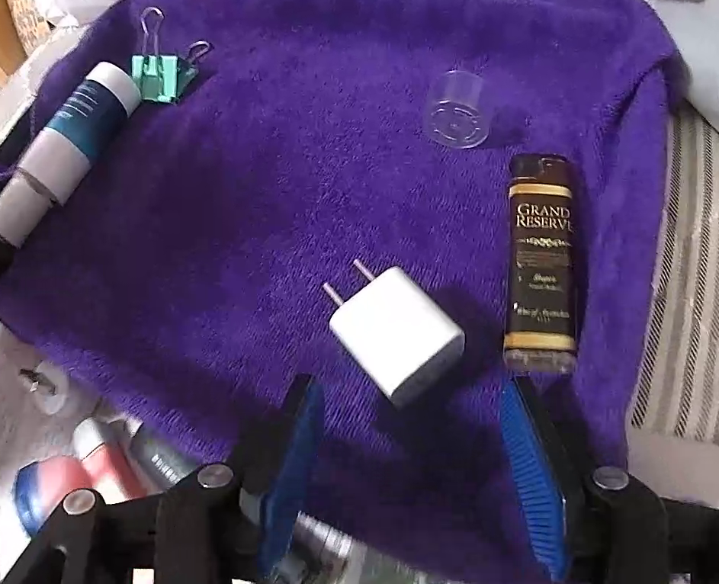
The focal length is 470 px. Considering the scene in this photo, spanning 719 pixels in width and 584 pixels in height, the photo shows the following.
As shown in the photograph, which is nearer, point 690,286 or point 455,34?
point 690,286

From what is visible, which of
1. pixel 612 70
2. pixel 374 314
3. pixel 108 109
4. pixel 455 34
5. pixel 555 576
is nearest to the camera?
pixel 555 576

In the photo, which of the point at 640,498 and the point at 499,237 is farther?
the point at 499,237

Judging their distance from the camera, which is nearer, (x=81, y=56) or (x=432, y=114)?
(x=432, y=114)

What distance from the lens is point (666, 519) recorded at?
0.192 ft

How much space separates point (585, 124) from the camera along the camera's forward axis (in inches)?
6.32

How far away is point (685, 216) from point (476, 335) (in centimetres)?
10.1

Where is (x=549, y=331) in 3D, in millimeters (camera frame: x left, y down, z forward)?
(-56, 12, 132)

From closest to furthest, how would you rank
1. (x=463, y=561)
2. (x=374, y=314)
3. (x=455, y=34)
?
(x=463, y=561)
(x=374, y=314)
(x=455, y=34)

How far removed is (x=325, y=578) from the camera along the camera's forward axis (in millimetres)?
129

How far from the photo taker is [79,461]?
5.89 inches

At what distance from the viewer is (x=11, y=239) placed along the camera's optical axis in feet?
0.661

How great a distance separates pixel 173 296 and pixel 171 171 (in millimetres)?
67

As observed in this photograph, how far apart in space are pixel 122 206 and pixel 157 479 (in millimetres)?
128

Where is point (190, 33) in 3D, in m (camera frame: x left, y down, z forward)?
(0.109, -0.157, 0.246)

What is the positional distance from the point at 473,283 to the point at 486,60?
108 millimetres

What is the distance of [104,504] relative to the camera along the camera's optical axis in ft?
0.239

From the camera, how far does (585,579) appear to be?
6.1 centimetres

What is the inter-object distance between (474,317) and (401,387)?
0.131ft

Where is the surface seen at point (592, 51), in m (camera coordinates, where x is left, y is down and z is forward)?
(-0.094, -0.100, 0.158)

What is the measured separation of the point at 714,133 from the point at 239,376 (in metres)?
0.230

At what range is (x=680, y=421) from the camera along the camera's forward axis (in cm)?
12.3

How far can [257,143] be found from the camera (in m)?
0.202
